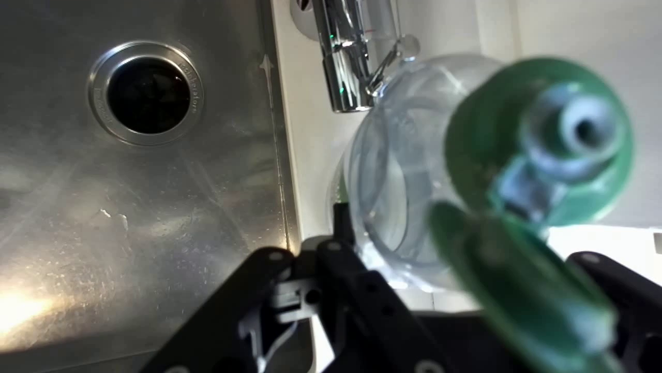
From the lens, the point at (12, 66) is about 15.8 inches away.
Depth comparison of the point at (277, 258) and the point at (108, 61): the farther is the point at (108, 61).
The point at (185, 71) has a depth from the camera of 17.4 inches.
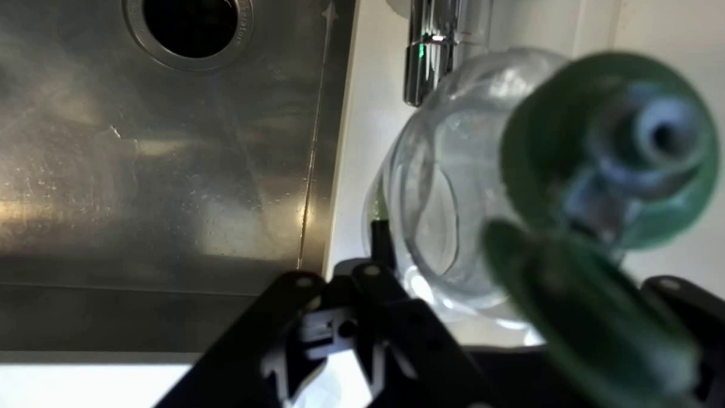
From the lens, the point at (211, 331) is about 14.8 inches away.
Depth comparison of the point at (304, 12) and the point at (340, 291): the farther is the point at (304, 12).
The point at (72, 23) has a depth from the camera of 16.4 inches.
